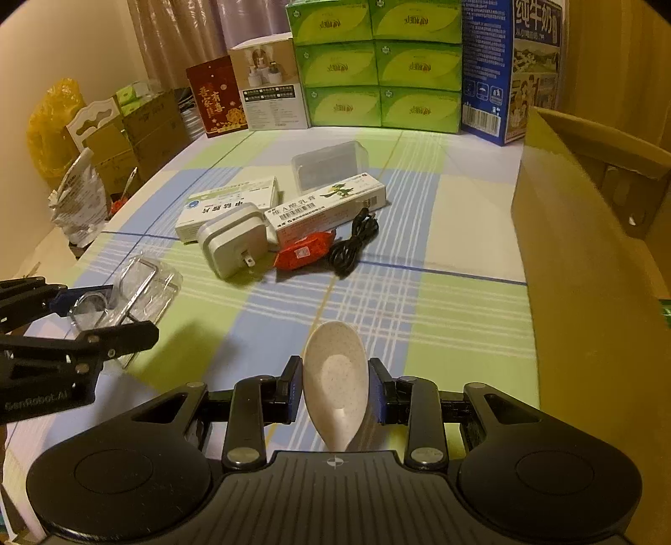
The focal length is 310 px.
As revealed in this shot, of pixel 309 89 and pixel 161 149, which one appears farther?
pixel 161 149

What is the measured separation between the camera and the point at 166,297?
181mm

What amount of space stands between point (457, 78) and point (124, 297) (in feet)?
1.658

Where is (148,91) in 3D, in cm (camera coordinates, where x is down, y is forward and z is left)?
(-90.3, 102.8, 84.6)

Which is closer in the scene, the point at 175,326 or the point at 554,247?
the point at 554,247

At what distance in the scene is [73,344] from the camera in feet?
0.370

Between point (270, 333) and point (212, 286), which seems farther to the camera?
point (212, 286)

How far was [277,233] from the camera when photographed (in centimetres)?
29.8

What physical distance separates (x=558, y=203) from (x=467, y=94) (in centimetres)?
36.2

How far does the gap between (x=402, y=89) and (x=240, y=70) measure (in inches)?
11.68

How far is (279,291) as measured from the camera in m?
0.281

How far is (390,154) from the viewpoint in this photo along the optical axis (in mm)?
422

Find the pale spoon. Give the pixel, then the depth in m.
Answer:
[336,377], 0.143 m

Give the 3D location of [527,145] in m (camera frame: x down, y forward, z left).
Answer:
(-0.137, 0.233, -0.183)

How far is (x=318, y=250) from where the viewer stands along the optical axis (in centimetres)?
27.4

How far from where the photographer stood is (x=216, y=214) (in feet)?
1.099

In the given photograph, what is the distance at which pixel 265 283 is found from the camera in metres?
0.291

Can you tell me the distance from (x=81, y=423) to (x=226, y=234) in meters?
0.234
